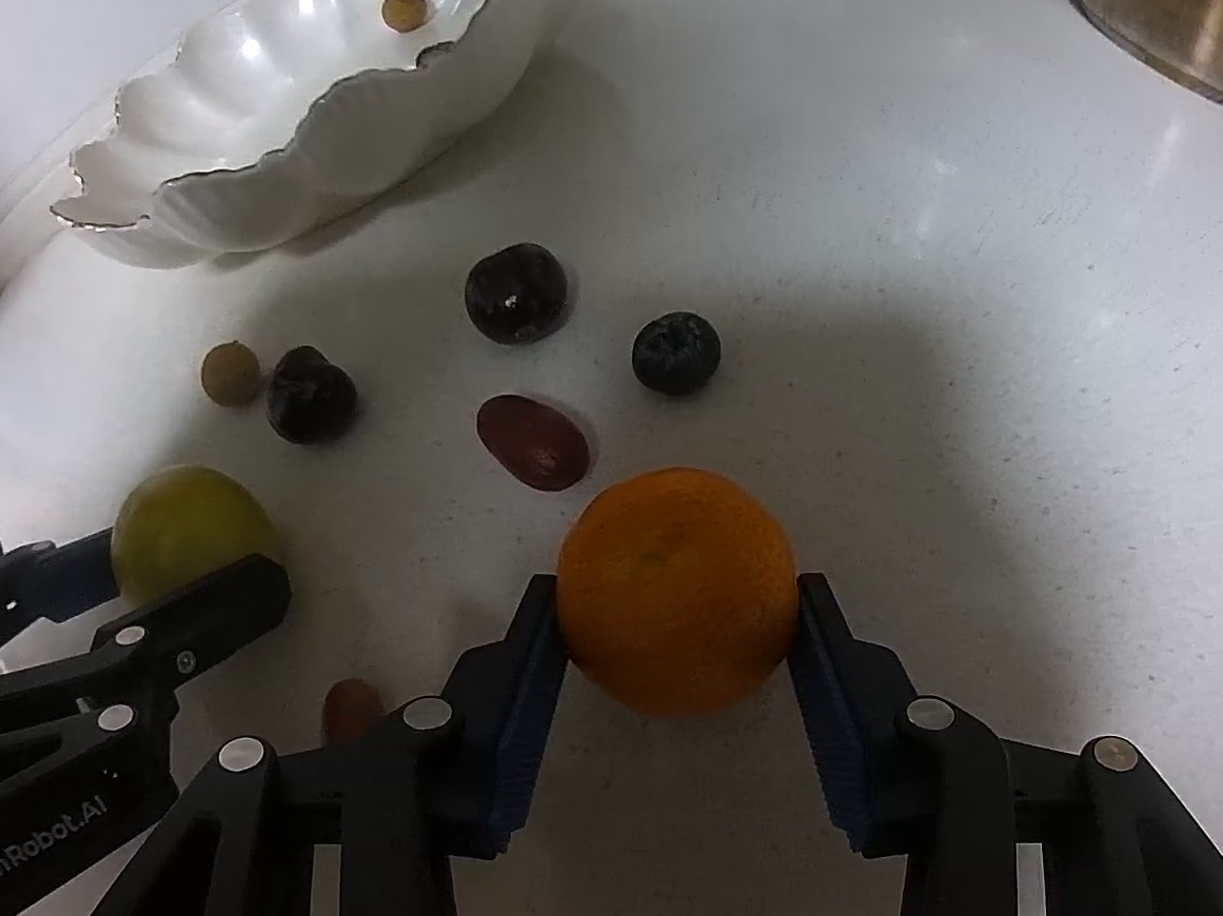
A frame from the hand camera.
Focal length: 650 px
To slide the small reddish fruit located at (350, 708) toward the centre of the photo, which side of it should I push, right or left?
Left.
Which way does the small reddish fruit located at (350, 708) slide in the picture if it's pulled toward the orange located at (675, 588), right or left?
Right.
